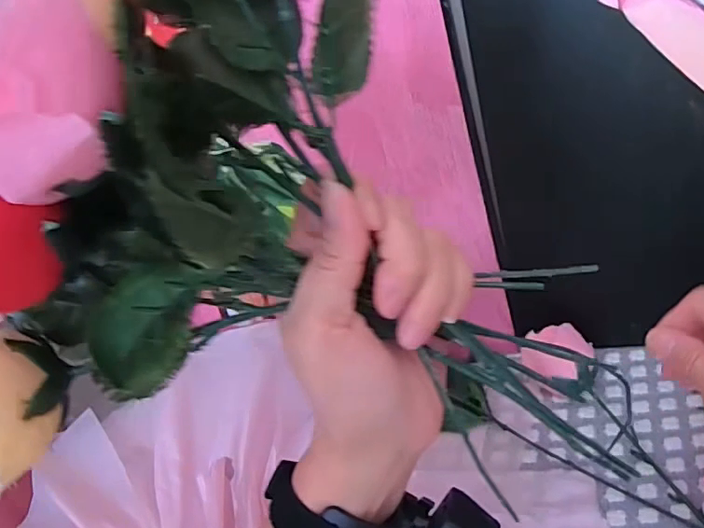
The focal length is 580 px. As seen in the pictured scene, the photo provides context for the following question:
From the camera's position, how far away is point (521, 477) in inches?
14.06

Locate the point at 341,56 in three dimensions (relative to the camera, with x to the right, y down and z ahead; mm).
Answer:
(-6, -66, 180)

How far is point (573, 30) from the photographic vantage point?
33.4 centimetres

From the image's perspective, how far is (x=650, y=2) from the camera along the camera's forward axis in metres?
0.30

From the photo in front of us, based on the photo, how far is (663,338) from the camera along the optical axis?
0.24 m

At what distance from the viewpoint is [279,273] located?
0.20 metres

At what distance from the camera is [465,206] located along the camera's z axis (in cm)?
42.3

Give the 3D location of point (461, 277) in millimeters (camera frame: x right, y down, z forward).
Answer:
(41, 5, 214)

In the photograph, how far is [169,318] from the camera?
18.5 cm

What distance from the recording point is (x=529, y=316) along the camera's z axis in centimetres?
44.4

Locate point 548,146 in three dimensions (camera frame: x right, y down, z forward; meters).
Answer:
(0.135, -0.083, 0.379)

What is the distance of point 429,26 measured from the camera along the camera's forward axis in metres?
0.37
